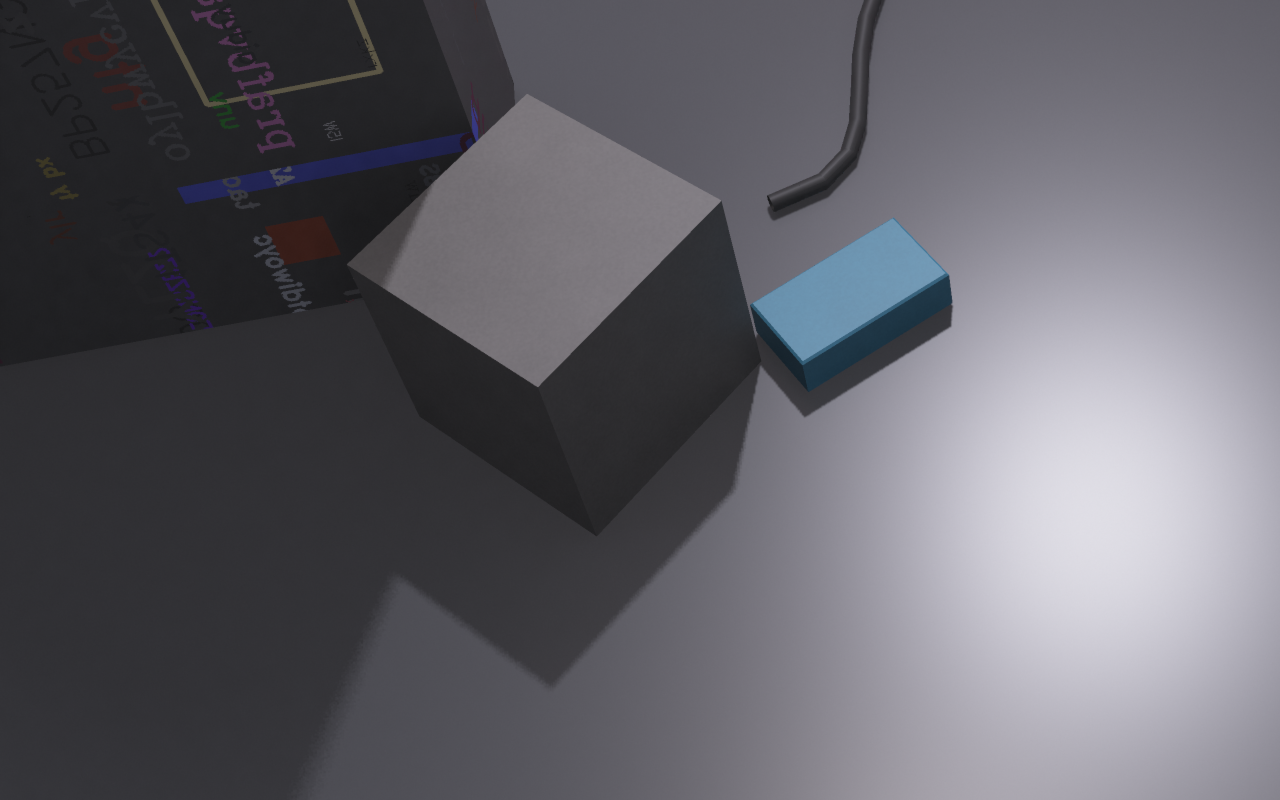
Quick one: depth of pixel (442, 224)? Give it in centimetres. It's about 40.9 cm away.
Estimate depth: pixel (562, 342). Give it in centimetres. It's roughly 38.8 cm from the lens.
From this vantage point, how far off is the cube seen at (562, 309)? Give it in centimetres. 39.2 cm from the camera.
